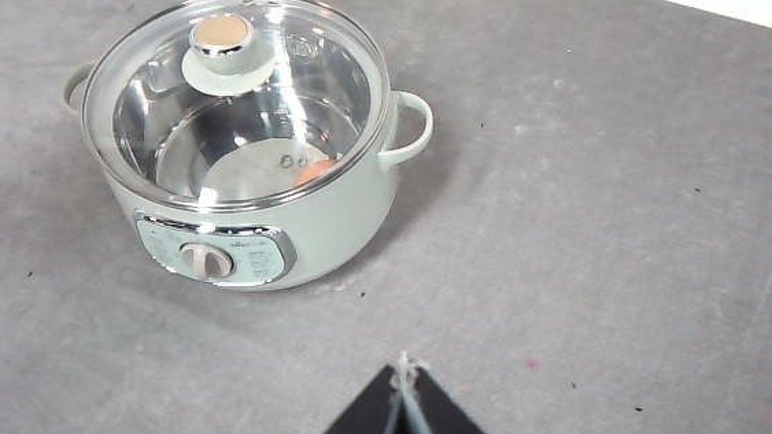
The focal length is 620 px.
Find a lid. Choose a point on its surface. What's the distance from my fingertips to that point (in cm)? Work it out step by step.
Where the fingertips would meet: at (408, 378), depth ≈ 13.4 cm
Lid: at (220, 123), depth ≈ 59.8 cm
Ahead = object depth - fingertip depth = 59.8 - 13.4 = 46.4 cm
Right of the fingertips ≈ -18.2 cm
Down from the fingertips ≈ -15.7 cm
Distance = √(ahead² + right² + down²) = √(46.4² + (-18.2)² + (-15.7)²) = 52.3 cm
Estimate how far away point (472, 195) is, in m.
0.607
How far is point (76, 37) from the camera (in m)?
0.716
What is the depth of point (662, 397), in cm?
50.2
